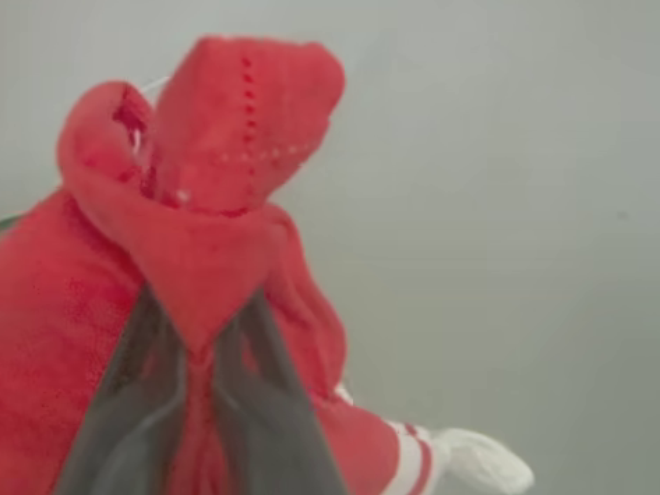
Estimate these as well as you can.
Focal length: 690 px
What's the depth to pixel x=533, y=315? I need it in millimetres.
around 516 millimetres
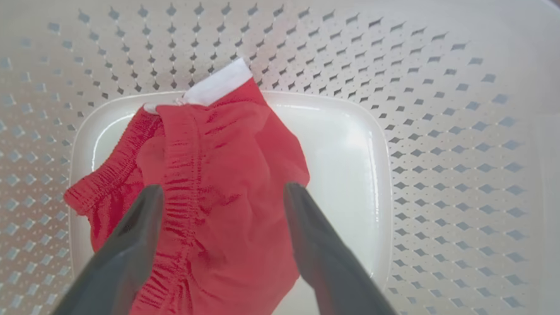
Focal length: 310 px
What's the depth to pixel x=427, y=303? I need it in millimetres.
around 249 millimetres
